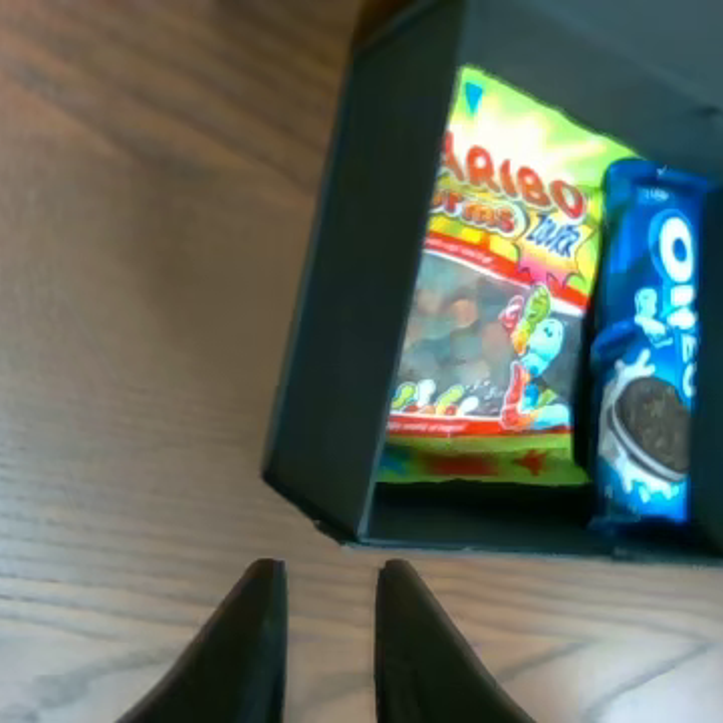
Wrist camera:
When the Oreo packet at x=645, y=328 is dragged toward the photo's centre, which side of it leads, left or right?
left
Does the part of the box at x=671, y=73 fall inside the left half of the frame?
no
Viewing the camera frame correctly, on which side of the gripper is the Oreo packet at x=645, y=328, left or right?
right
